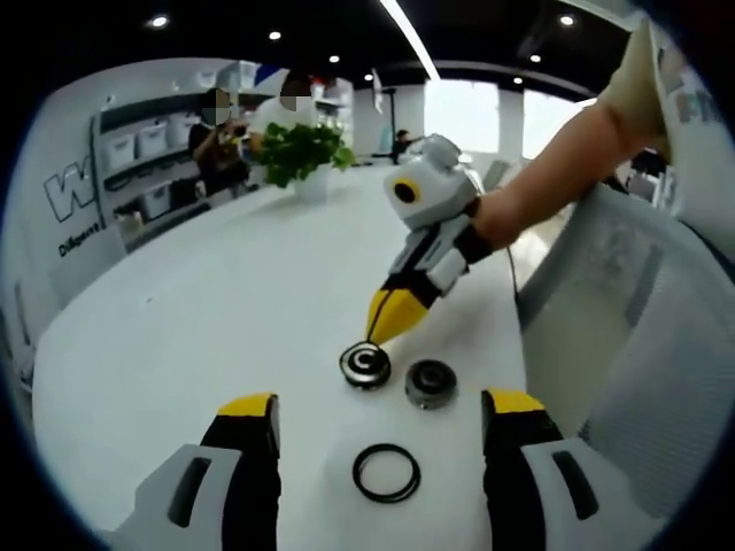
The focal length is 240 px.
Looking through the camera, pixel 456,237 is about 18.9 cm away.
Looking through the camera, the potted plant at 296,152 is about 67.4 cm away.
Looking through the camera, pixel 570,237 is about 23.9 cm away.
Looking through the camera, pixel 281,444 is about 14.8 cm away.
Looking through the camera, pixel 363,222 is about 56.9 cm away.
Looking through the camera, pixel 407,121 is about 428.2 cm away.
